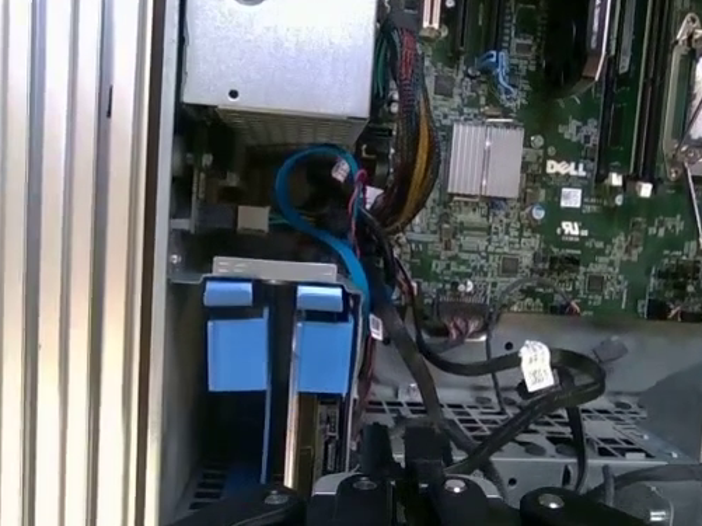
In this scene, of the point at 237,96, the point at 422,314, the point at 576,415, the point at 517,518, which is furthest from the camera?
the point at 422,314

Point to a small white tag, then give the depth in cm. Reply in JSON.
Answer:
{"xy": [534, 363], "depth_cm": 24.1}

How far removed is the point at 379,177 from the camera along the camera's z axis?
0.302 m

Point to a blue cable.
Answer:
[349, 260]

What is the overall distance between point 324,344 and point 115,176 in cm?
21.6

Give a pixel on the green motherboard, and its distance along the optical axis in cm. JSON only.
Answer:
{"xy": [562, 204], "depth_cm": 34.4}

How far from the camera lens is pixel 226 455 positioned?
0.297 metres

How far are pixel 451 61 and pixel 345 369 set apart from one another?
213 millimetres

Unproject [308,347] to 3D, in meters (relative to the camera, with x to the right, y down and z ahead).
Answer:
(-0.015, 0.030, 0.200)

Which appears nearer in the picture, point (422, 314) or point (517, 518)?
point (517, 518)

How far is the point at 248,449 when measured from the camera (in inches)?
11.93

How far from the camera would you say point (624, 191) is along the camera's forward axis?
1.090 ft

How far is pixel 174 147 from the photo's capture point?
183 mm

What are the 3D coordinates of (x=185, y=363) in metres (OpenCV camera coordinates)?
(-0.070, 0.043, 0.232)

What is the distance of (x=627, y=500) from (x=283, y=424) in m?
0.154

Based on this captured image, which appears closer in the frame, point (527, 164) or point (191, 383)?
point (191, 383)

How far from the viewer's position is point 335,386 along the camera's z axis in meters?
0.202

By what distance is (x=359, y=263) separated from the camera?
24.8 centimetres

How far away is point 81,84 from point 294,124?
20.7cm

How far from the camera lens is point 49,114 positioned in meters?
0.338
